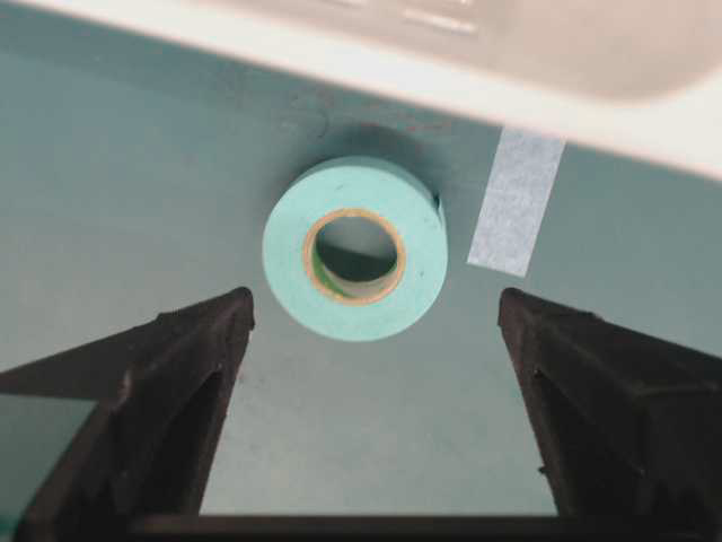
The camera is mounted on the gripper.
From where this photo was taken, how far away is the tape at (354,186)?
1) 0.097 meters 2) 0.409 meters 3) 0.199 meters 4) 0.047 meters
3) 0.199 meters
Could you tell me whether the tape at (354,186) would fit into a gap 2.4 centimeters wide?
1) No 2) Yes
1) No
